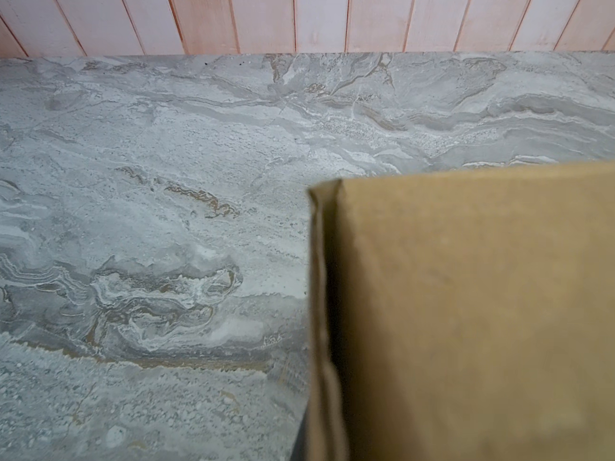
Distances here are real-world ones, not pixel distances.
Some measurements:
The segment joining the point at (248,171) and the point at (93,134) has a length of one hundred sixty-two millimetres.
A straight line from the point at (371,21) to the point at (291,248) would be two hundred ninety-nine millimetres long.
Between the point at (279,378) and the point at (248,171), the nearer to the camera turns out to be the point at (279,378).
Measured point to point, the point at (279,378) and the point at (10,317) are one hundred eighty-five millimetres apart.
